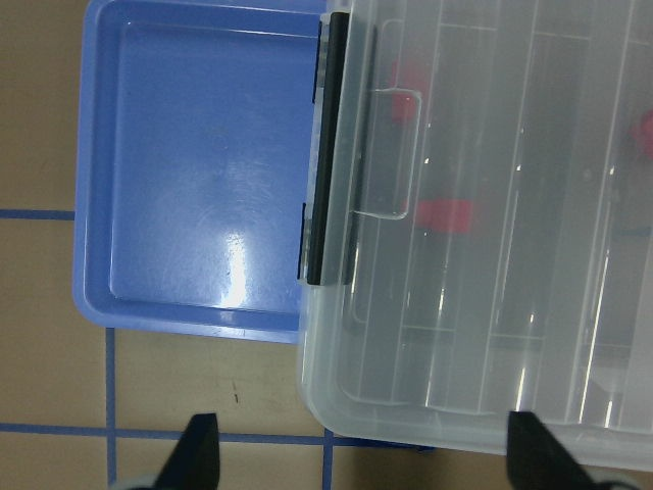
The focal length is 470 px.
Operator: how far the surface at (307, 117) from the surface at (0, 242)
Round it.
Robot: 35 cm.
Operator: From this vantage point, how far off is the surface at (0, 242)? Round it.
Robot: 50 cm.
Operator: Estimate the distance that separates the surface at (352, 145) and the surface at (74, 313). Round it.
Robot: 37 cm.
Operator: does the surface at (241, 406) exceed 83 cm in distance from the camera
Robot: Nope.
